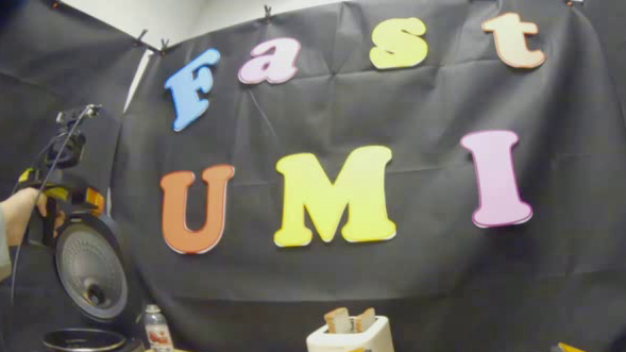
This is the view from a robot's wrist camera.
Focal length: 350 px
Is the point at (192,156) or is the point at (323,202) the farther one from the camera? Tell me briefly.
Farther: the point at (192,156)

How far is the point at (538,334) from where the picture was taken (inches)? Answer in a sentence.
The depth is 26.1 in.

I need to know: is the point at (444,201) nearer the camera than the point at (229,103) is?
yes

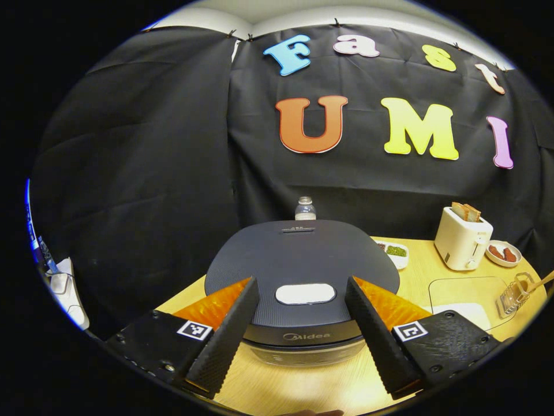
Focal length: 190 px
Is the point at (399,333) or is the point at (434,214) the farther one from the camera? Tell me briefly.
Farther: the point at (434,214)

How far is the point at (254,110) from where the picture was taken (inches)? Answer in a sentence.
The depth is 29.3 in.

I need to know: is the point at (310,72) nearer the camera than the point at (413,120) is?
no

